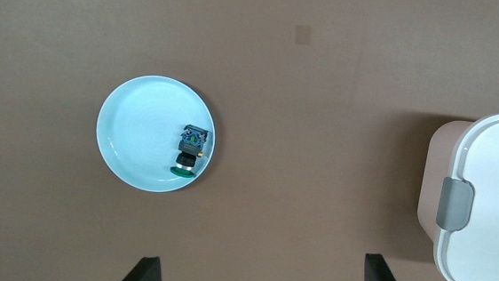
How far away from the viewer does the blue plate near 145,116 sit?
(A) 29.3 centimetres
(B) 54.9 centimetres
(B) 54.9 centimetres
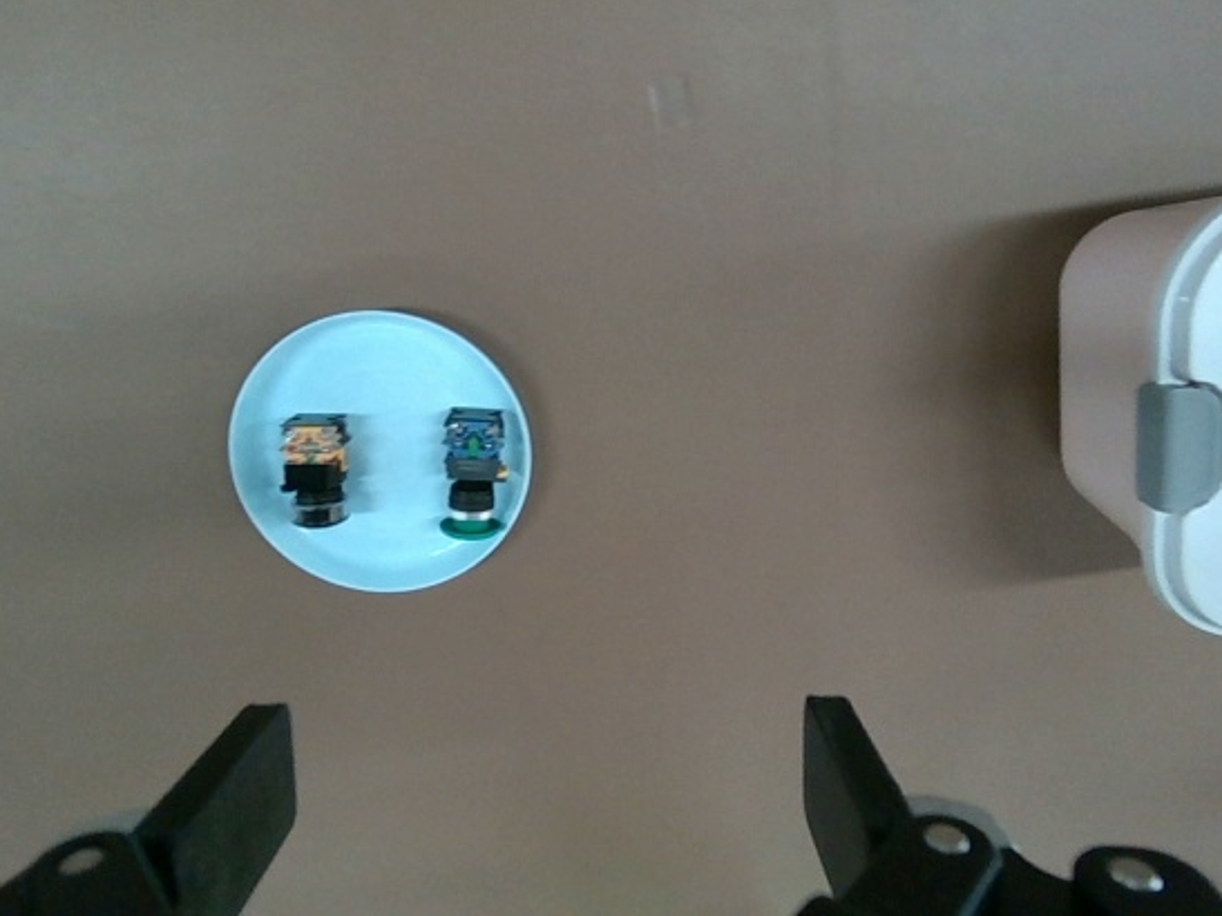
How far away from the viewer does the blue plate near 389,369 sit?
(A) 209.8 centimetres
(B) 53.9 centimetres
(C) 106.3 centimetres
(B) 53.9 centimetres
